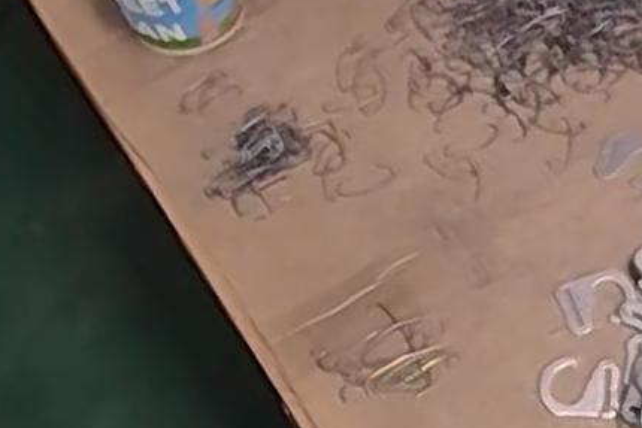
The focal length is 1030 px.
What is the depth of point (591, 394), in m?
0.578
